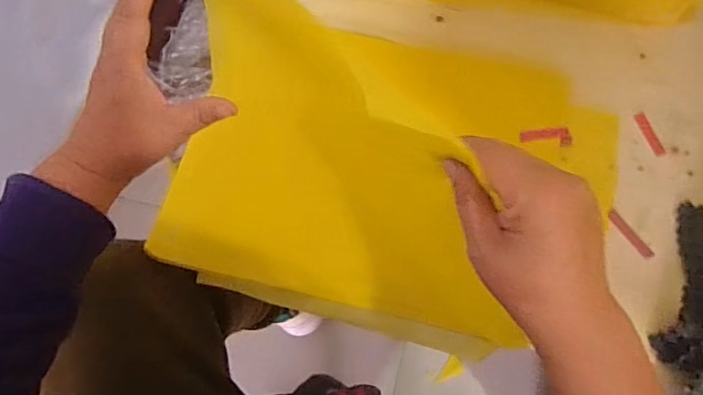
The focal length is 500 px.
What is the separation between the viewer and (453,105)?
49.0 centimetres

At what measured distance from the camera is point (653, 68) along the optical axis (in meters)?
0.486

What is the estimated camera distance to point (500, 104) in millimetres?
483

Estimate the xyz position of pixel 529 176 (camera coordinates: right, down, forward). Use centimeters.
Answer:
(8.6, -1.0, 23.4)

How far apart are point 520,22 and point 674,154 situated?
20.4 cm

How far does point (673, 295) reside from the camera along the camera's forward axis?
0.430 meters

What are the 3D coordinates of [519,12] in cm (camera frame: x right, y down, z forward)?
(17.8, -19.6, 50.4)

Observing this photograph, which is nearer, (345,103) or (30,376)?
(30,376)

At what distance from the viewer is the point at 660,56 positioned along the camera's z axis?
1.598 ft

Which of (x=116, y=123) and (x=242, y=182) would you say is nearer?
(x=116, y=123)

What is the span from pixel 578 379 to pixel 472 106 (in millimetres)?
300

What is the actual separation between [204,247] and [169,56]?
66.0 centimetres

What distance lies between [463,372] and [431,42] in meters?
0.547

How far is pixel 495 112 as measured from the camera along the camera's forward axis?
0.484 meters

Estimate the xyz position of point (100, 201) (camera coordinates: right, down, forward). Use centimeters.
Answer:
(-16.9, 0.2, 35.9)

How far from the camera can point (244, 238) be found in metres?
0.491

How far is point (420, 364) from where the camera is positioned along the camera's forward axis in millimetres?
839

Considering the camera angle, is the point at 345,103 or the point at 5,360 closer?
the point at 5,360

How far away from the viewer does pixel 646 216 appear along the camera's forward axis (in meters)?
0.452

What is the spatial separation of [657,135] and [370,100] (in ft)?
0.950

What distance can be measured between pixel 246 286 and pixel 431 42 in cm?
31.7
